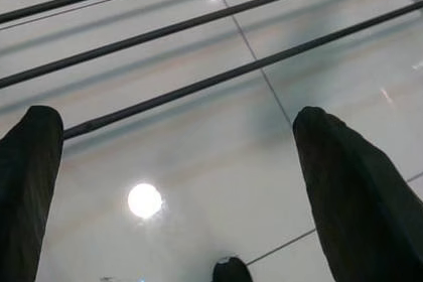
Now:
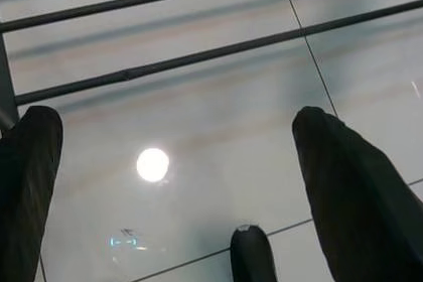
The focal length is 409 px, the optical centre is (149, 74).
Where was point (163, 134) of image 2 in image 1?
[136, 176]
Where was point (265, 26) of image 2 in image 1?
[222, 62]
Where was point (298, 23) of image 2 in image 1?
[254, 56]
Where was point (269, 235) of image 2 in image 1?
[249, 264]
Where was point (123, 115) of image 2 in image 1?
[93, 164]
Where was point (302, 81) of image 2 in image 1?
[263, 110]
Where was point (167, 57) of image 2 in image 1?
[131, 103]
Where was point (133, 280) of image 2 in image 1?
out of view
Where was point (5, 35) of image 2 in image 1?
out of view
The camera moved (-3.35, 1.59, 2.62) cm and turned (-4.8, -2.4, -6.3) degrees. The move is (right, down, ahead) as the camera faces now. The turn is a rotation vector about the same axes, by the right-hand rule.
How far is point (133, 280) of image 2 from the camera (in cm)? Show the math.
In image 1: out of view, so can't triangulate
Estimated depth ≈ 56.2 cm
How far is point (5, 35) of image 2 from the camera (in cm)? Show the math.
In image 1: out of view, so can't triangulate
Estimated depth ≈ 63.7 cm
